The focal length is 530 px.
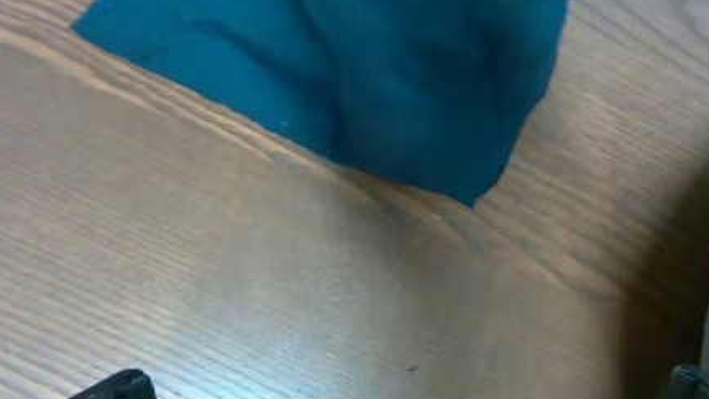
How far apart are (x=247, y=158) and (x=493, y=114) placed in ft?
0.52

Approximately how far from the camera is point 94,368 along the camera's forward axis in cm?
32.1

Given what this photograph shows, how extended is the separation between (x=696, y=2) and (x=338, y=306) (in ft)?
1.19

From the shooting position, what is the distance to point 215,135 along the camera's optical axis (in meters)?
0.35

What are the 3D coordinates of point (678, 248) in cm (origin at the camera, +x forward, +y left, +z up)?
(35.2, -22.8, -3.5)

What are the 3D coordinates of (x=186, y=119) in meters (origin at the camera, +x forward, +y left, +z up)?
(0.356, 0.107, 0.051)

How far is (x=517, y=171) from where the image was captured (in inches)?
14.13

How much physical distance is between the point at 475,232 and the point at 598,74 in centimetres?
15.5

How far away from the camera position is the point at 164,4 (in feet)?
1.07

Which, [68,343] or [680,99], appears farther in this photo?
[680,99]

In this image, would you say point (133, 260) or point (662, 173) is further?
point (662, 173)

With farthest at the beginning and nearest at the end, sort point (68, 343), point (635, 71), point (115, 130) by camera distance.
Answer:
point (635, 71), point (115, 130), point (68, 343)

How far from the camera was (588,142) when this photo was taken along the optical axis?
1.200ft

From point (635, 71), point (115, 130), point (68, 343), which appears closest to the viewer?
point (68, 343)

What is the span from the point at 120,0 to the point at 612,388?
1.271 feet

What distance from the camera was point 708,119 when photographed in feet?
1.23

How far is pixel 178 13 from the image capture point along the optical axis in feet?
1.07

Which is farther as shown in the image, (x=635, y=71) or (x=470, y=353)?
(x=635, y=71)

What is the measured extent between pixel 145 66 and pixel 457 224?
0.22 metres

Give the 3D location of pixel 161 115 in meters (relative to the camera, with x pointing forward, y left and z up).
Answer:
(0.356, 0.122, 0.053)

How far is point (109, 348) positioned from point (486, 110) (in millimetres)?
265

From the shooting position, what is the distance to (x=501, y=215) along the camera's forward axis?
1.153ft

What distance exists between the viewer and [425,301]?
0.34 m
